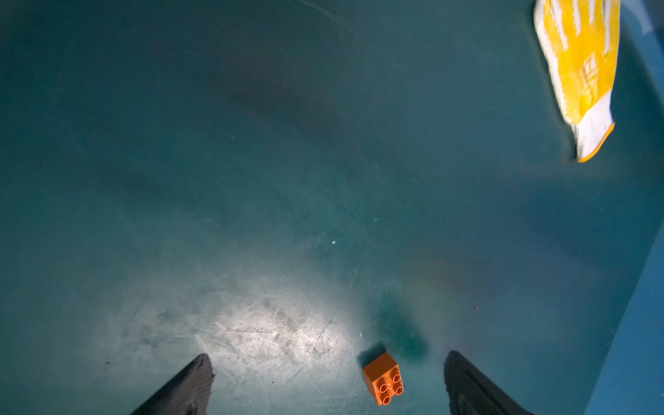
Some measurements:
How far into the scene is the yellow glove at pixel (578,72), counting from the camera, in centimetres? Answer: 26.6 cm from the camera.
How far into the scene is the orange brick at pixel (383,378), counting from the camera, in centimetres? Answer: 22.9 cm from the camera.
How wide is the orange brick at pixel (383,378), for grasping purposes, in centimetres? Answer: The orange brick at pixel (383,378): about 3.7 cm.
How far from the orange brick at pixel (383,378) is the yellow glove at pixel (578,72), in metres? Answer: Roughly 0.386 m.
